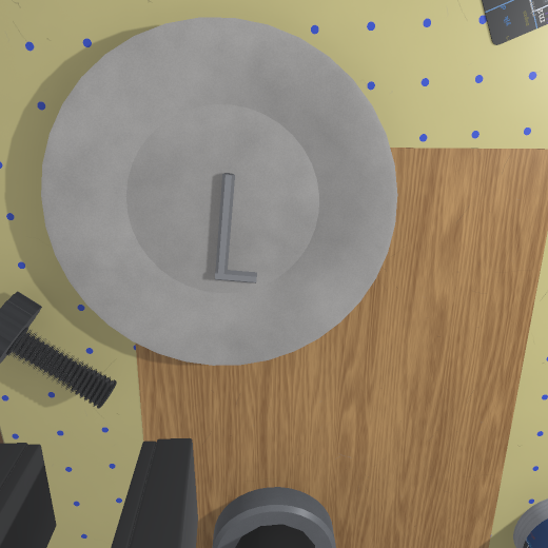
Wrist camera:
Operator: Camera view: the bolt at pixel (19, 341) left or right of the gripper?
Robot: Easy: left.
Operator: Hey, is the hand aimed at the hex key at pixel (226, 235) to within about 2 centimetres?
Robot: no
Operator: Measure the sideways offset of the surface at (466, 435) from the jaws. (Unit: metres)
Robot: Roughly 0.171 metres right for the surface at (466, 435).
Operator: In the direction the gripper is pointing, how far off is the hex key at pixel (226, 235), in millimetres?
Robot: 232 millimetres.
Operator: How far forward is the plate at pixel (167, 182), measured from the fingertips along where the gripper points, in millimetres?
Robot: The plate at pixel (167, 182): 238 millimetres.
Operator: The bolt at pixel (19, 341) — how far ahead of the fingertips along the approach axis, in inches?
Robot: 8.3 inches forward.
